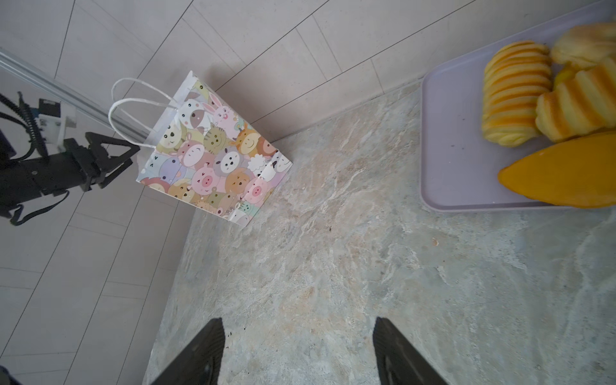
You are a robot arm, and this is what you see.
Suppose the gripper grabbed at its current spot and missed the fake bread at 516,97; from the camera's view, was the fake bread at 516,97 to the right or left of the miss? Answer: Right
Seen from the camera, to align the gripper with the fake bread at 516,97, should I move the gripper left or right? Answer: Right
